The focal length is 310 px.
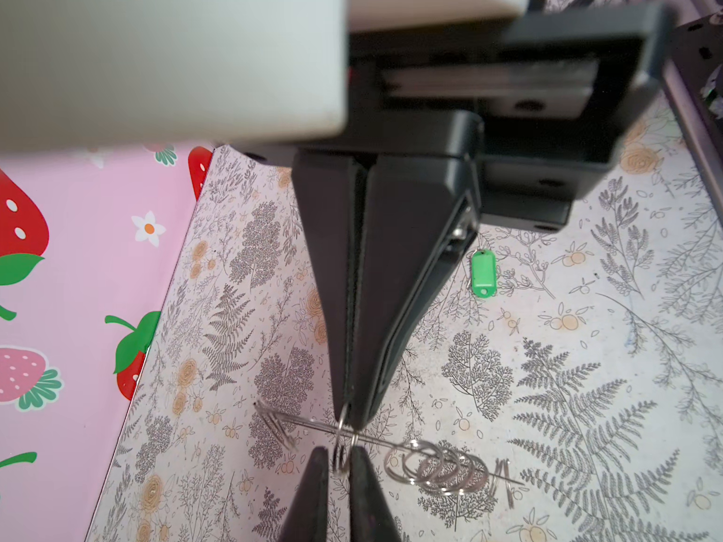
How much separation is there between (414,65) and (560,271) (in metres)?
0.285

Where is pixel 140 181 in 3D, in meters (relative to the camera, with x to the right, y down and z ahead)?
(-0.423, -0.158, 0.576)

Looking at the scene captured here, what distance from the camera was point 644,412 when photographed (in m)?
0.239

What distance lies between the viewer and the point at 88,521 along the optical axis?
432 millimetres

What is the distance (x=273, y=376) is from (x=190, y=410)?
14.5 centimetres

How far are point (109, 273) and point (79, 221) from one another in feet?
0.287

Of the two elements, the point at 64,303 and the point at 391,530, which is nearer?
the point at 391,530

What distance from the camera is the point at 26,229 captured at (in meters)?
0.419

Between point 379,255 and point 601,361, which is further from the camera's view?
point 601,361

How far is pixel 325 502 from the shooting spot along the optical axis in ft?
0.234

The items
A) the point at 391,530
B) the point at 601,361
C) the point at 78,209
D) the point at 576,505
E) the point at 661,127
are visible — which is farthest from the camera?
the point at 78,209

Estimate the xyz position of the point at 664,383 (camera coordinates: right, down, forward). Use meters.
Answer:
(0.218, 0.076, 0.241)

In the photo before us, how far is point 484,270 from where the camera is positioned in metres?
0.326

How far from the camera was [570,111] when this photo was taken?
7.1 centimetres

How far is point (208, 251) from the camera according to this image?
0.556 m

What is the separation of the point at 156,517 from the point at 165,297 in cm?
32.9

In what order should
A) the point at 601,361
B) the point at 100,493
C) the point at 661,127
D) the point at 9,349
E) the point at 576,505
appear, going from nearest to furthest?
the point at 576,505, the point at 601,361, the point at 661,127, the point at 9,349, the point at 100,493

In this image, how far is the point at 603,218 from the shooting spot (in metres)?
0.305

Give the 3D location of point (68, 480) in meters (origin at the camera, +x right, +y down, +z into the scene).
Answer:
(-0.429, 0.286, 0.418)

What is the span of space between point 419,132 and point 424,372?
27.5 cm

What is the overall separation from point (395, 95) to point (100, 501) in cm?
63.1

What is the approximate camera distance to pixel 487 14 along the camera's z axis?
66 millimetres
